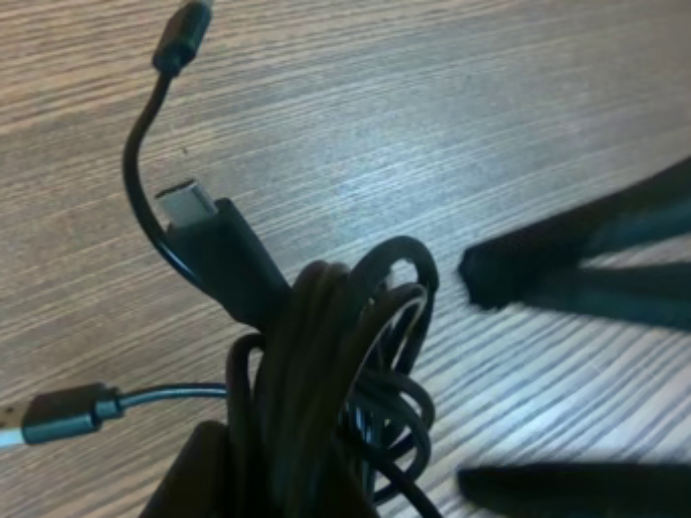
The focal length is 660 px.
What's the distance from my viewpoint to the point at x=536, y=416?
33.0cm.
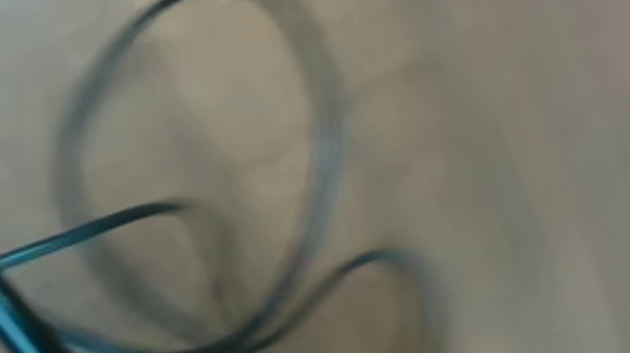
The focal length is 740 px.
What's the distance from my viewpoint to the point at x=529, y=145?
35.6cm.
